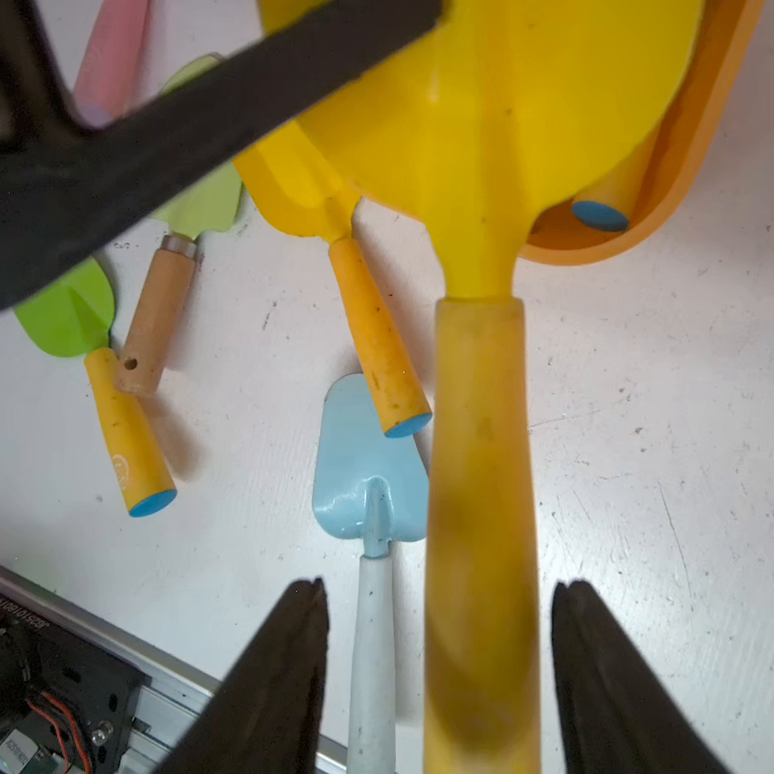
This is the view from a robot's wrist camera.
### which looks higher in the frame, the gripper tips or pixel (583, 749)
The gripper tips are higher in the frame.

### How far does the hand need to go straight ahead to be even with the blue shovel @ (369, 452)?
The blue shovel @ (369, 452): 0.157 m.

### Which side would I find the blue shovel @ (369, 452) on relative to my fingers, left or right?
Left, judging by the image.

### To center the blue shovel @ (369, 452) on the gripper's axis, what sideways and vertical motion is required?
The gripper should go 0.046 m to the left and 0.094 m down.

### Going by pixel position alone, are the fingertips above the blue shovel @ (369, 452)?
No.

